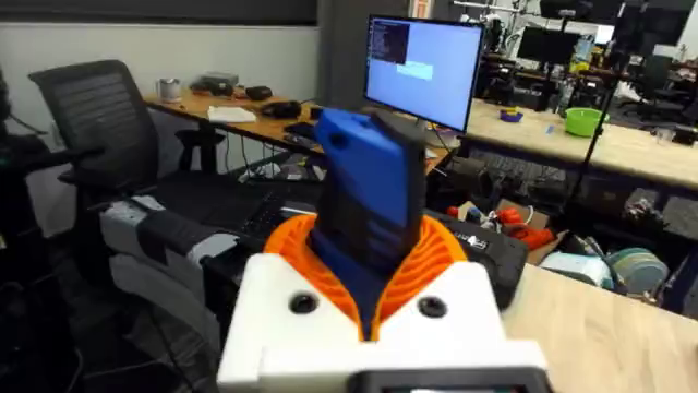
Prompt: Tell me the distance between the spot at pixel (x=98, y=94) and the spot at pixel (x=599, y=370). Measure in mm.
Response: 1894 mm.

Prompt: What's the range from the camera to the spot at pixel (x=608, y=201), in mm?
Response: 2160 mm.

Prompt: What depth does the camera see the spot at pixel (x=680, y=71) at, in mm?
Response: 5955 mm.

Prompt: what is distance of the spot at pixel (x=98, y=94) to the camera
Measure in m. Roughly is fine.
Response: 1.65 m.

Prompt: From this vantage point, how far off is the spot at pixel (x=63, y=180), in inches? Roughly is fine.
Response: 54 in.

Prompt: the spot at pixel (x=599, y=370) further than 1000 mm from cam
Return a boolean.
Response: False

